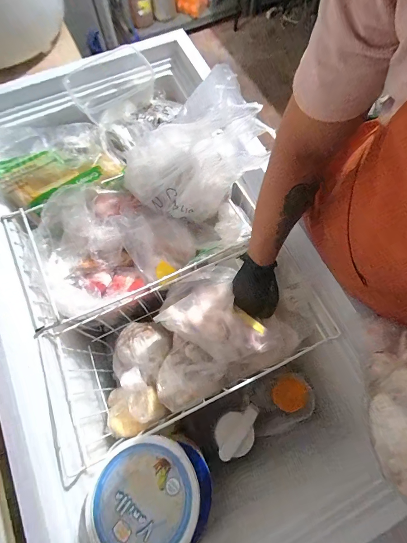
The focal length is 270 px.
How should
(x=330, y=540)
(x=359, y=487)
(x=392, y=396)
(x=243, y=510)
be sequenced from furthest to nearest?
(x=243, y=510)
(x=359, y=487)
(x=330, y=540)
(x=392, y=396)

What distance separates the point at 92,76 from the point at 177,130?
331 millimetres

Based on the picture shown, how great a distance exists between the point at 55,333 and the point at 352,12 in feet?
1.995

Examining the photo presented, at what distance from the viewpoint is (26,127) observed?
2.141 feet

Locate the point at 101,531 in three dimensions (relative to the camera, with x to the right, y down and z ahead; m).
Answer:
(-0.148, 0.375, 0.388)

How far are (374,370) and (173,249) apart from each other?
42.6cm

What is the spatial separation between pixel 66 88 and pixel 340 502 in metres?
1.006

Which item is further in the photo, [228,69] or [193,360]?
[193,360]

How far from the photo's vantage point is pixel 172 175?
53.7 centimetres

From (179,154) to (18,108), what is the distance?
0.448m

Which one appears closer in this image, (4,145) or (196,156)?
(196,156)

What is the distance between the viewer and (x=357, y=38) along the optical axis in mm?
205

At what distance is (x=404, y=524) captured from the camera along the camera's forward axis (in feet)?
1.254

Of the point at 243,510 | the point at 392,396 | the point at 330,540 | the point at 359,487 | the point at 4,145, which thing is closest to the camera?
the point at 392,396

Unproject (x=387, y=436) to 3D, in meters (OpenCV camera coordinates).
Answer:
(0.227, 0.203, 0.331)

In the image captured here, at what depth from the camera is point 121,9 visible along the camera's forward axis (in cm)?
146.0

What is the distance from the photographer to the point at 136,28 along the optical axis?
1.554 m

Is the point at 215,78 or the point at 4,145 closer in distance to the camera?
the point at 215,78

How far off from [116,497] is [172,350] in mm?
253

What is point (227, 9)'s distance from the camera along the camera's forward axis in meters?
1.668

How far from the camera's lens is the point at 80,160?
55.8 centimetres

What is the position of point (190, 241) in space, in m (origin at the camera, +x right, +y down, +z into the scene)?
(-0.030, -0.067, 0.604)

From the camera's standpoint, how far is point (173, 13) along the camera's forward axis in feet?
5.363
